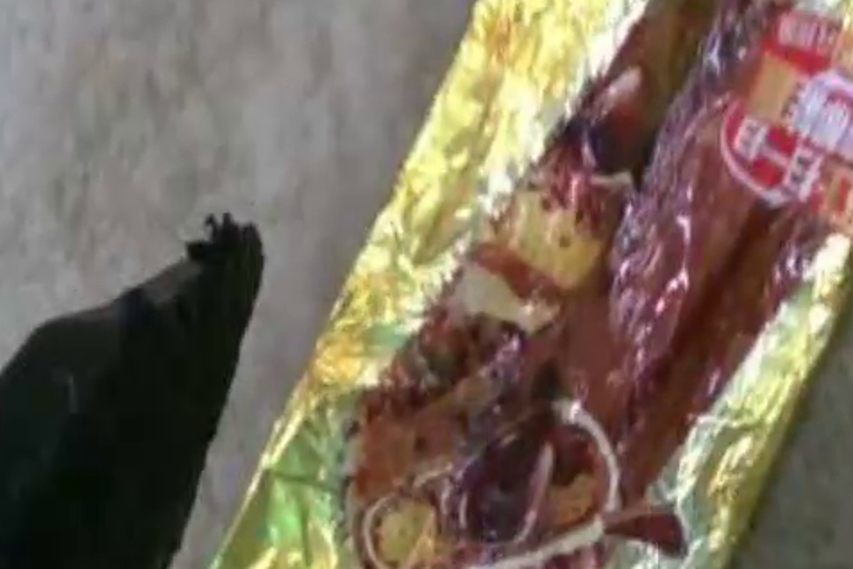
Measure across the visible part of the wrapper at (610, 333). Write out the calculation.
Physical size ≈ 7.0 cm
Edge pixels: (376, 223), (789, 417)
Size in pixels = sqrt((789 - 376)^2 + (417 - 223)^2) = 456 px
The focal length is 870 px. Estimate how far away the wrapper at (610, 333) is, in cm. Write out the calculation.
Distance from the camera = focal length * physical size / size in pixels = 870 * 7.0 / 456 = 13.4 cm
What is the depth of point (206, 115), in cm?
18.0
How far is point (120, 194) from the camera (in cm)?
18.6
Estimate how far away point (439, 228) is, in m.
0.141
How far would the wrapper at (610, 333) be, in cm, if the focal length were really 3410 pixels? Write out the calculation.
Distance from the camera = focal length * physical size / size in pixels = 3410 * 7.0 / 456 = 52.3 cm
